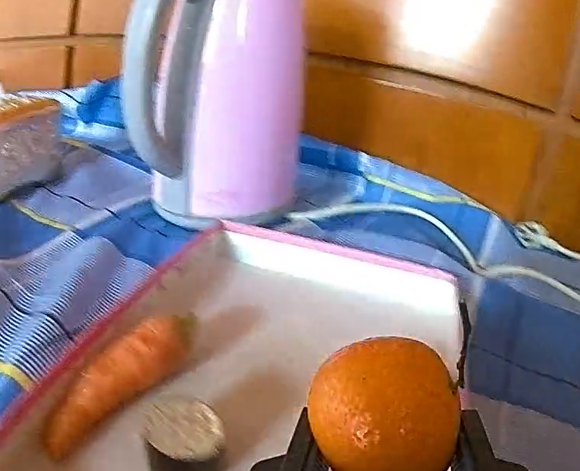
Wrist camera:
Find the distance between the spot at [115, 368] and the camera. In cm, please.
Estimated at 20.9 cm.

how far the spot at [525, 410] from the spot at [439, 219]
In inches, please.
Around 11.7 in, point to point.

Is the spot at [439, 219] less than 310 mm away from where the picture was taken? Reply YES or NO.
NO

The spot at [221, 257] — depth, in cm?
Roughly 36.3 cm from the viewpoint.

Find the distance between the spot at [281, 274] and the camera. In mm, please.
Close to 356 mm.

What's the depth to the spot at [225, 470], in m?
About 0.189 m from the camera.

